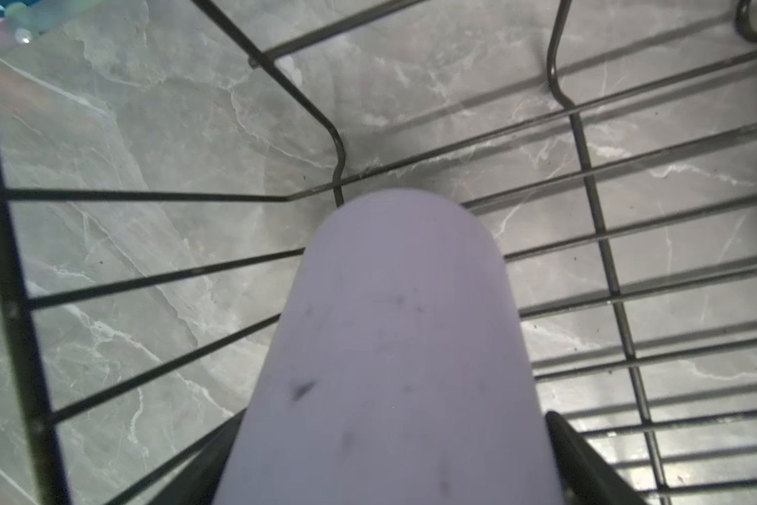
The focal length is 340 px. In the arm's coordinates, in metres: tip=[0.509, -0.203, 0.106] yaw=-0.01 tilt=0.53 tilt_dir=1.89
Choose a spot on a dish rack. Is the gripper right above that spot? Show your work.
Dish rack: at (49, 466)
Going straight down, the gripper lands at: (428, 348)
Offset right in the image ≈ -0.078 m
Offset up in the image ≈ 0.001 m
Image right, in the arm's axes = (cos(yaw), sin(yaw)) = (cos(-0.01), sin(-0.01)) = (1.000, -0.010)
Image up, in the arm's axes = (-sin(yaw), cos(yaw)) = (0.010, 1.000)
Move = offset right * image right + offset up * image up = -0.078 * (1.000, -0.010) + 0.001 * (0.010, 1.000) = (-0.078, 0.002) m
Target = tip + move = (0.509, -0.203) + (-0.078, 0.002) = (0.431, -0.201) m
Distance to move = sqrt((-0.078)^2 + 0.002^2) = 0.078 m
Lined up (within 0.02 m)? 0.078 >= 0.02, so no
